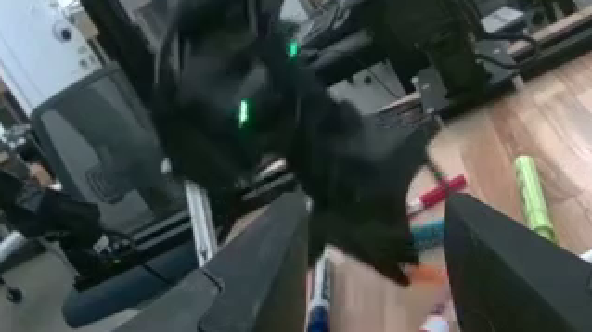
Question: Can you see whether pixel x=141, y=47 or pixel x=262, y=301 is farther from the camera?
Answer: pixel x=141, y=47

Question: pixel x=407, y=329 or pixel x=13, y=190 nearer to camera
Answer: pixel x=407, y=329

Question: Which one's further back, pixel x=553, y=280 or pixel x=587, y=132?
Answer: pixel x=587, y=132

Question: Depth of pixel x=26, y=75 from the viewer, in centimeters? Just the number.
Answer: 359.4

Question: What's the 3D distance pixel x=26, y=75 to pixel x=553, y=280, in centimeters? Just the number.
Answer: 391.8

